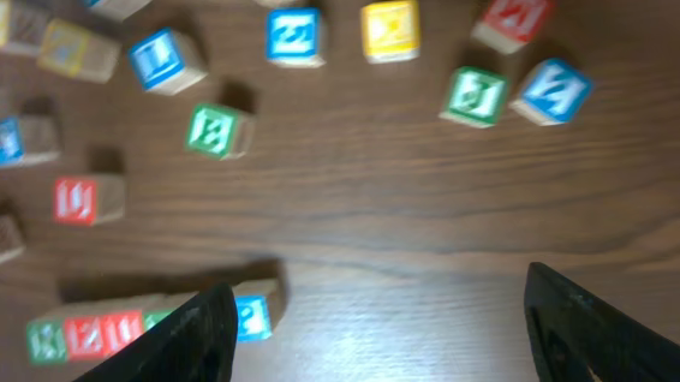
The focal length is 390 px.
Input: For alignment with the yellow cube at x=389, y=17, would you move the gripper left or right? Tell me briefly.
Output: That's right.
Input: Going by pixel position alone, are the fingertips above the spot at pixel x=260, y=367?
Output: Yes.
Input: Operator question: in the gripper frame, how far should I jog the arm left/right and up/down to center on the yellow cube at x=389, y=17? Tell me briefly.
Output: Go 1.2 cm to the right and 5.4 cm up.
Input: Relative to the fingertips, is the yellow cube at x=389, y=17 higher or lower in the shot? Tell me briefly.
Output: In the shot, the yellow cube at x=389, y=17 appears higher than the fingertips.
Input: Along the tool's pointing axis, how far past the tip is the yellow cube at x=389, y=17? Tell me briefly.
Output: Looks like 18.3 cm.
